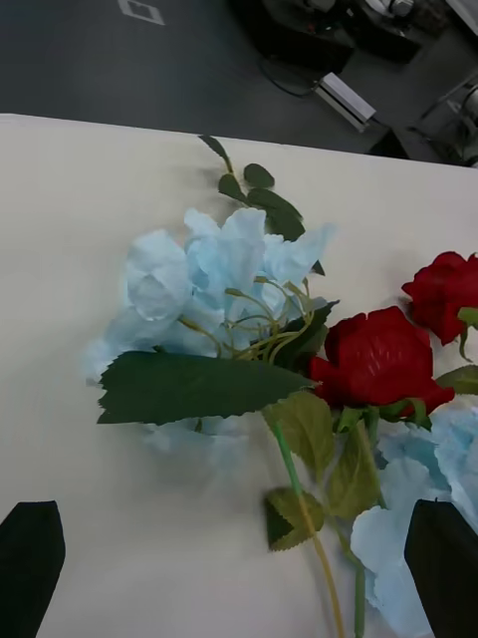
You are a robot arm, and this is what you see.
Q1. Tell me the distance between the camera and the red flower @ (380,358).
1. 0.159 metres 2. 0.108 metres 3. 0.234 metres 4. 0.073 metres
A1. 3. 0.234 metres

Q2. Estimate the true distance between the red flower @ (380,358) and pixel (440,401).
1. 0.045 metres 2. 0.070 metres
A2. 1. 0.045 metres

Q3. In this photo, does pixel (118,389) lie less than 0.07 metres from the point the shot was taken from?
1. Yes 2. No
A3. 2. No

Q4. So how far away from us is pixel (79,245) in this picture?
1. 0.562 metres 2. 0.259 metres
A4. 2. 0.259 metres

